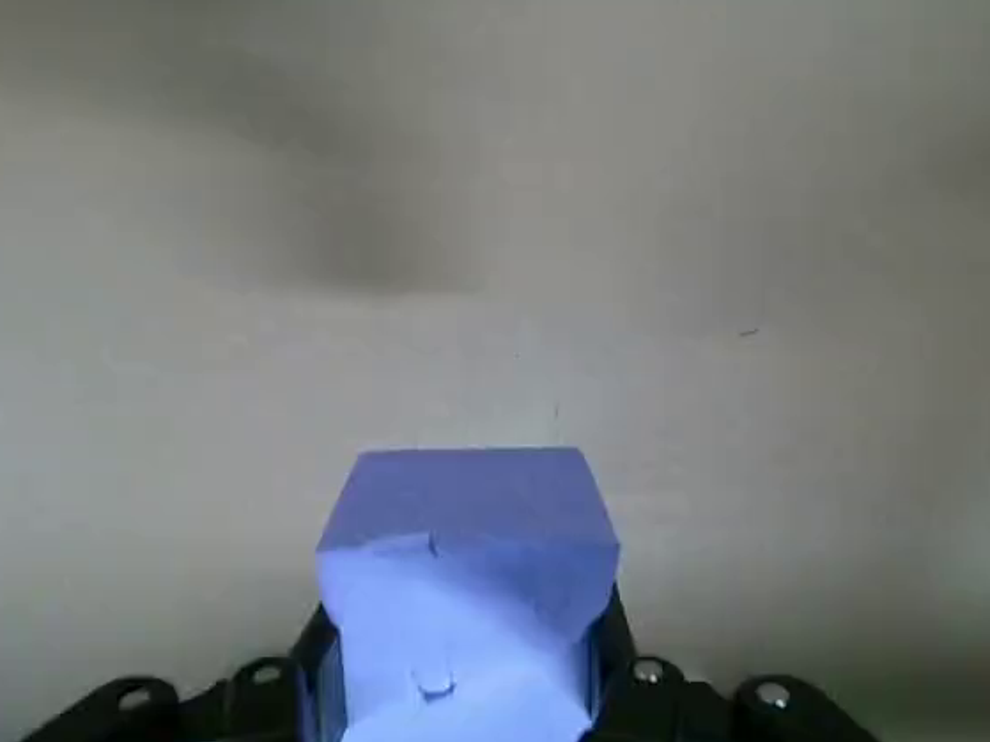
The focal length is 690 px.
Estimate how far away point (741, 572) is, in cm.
37.6
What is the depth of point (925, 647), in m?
0.412
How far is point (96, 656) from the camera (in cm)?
32.6
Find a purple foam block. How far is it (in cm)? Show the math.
Position in the image: (468, 562)
Opposite edges: (330, 616), (597, 616)
Apparent size = 597 - 330 = 267 px
True size ~ 5.1 cm
Depth = focal length * true size / apparent size = 690 * 5.1 / 267 = 13.2 cm
